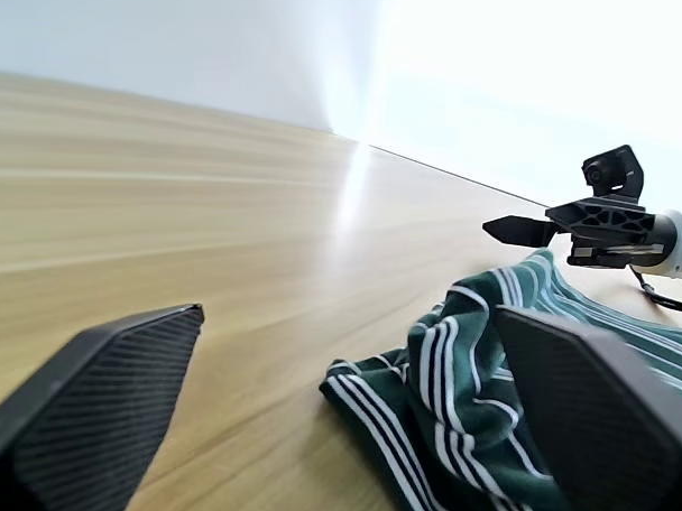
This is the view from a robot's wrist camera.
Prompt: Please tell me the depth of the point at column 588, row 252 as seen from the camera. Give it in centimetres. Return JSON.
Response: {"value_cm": 30.7}

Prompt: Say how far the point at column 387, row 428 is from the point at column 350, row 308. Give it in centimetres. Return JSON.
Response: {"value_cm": 9.1}

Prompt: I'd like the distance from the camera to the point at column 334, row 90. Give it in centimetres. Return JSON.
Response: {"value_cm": 81.0}

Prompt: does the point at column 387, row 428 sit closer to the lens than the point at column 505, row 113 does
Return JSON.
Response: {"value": true}

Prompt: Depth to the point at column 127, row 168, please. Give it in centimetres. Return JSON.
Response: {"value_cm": 29.3}

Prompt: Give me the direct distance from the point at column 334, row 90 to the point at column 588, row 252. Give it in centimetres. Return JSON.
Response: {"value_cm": 67.4}

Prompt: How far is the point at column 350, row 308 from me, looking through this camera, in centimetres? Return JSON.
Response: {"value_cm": 19.7}

